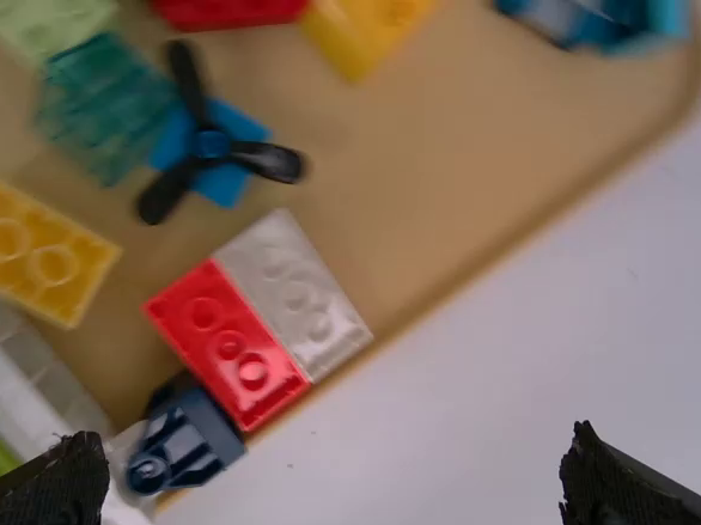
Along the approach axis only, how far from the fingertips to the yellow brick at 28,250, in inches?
2.9
